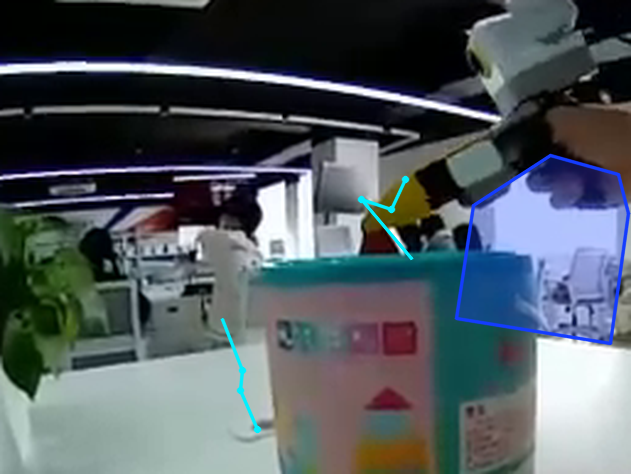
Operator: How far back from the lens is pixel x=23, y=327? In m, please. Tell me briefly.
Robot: Estimated at 0.45 m.
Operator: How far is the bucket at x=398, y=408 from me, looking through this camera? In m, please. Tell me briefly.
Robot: Roughly 0.28 m from the viewpoint.
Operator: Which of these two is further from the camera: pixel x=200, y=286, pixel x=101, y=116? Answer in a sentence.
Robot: I think pixel x=101, y=116.
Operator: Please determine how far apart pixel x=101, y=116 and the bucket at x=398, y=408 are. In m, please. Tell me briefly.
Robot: About 6.20 m apart.
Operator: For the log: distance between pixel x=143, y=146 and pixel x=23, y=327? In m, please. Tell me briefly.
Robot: About 6.94 m.
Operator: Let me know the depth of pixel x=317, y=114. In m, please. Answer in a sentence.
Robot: It's 6.21 m away.
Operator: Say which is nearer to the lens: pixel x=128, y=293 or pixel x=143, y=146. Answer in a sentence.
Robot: Pixel x=128, y=293 is closest.
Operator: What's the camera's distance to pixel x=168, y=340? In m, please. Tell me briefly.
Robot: Close to 3.15 m.
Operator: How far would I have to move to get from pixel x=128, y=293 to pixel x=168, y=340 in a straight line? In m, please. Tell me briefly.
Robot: Around 0.57 m, point to point.
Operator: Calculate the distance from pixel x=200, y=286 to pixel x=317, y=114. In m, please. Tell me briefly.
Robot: Roughly 3.49 m.
